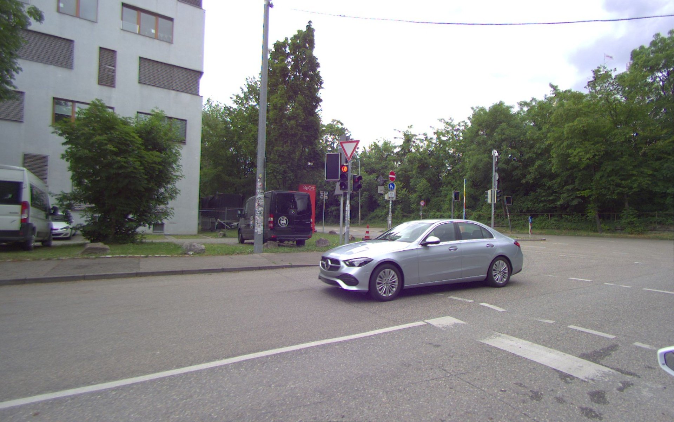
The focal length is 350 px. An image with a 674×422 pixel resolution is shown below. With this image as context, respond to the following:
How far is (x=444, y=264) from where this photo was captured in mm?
6777

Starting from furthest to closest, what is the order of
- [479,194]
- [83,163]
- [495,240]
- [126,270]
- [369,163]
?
[369,163]
[479,194]
[83,163]
[126,270]
[495,240]

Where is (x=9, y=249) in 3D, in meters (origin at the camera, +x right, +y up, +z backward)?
(-9.81, -1.02, -10.27)

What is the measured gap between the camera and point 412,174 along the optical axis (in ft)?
160

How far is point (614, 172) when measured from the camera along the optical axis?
86.1 ft

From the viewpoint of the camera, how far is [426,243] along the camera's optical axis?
264 inches

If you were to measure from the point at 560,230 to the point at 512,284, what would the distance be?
86.0 ft

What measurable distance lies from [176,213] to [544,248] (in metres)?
24.8

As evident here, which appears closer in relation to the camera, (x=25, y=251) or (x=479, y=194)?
(x=25, y=251)

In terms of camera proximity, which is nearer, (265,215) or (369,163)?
(265,215)

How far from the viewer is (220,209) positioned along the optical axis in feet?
101

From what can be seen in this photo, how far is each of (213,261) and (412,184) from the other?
4408cm

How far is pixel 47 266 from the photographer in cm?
829

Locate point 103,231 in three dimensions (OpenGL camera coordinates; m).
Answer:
(-9.79, -0.73, -14.32)

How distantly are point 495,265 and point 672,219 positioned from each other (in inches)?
1067

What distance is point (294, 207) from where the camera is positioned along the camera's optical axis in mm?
14416

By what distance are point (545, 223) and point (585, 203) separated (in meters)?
4.17

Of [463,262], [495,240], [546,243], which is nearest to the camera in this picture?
[463,262]

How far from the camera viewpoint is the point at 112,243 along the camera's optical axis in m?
12.7

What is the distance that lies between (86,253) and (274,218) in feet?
20.5

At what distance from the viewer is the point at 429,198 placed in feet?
155

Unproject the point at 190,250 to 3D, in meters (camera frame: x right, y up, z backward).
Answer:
(-4.91, -1.18, -11.37)

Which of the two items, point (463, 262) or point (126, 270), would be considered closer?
point (463, 262)
